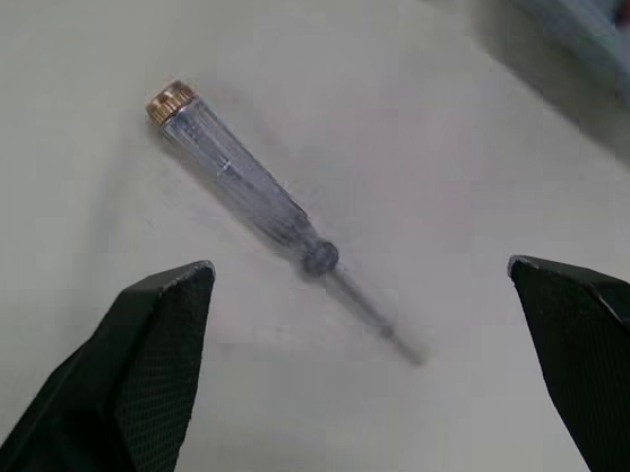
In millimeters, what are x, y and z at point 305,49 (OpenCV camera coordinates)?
(-3, -54, 128)

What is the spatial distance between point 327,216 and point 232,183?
32mm

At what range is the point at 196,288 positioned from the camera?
0.300ft

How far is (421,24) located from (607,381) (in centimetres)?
11.3

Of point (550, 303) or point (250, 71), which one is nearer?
point (550, 303)

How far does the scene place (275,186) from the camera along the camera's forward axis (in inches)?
5.28

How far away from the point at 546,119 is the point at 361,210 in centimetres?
7.8

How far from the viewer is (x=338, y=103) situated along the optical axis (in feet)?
0.440

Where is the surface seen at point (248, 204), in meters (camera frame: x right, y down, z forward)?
(-0.020, -0.009, 0.133)

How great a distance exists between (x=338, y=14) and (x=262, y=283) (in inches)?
3.31

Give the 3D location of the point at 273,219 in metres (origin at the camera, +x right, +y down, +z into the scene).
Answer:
(-0.013, -0.005, 0.136)

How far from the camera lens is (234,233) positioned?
0.134 meters

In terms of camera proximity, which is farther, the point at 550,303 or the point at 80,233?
the point at 80,233

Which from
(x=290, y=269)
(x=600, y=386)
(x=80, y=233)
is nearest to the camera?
(x=600, y=386)

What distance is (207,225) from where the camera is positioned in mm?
131

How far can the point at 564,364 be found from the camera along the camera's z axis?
0.078m

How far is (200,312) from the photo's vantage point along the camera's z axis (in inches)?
3.74

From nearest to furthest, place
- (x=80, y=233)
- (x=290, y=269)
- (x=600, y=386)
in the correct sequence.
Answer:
(x=600, y=386), (x=80, y=233), (x=290, y=269)

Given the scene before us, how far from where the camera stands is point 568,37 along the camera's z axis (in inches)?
5.48

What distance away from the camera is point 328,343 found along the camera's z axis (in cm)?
15.2

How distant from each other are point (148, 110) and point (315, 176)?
0.166 feet

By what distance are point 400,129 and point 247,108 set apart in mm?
50
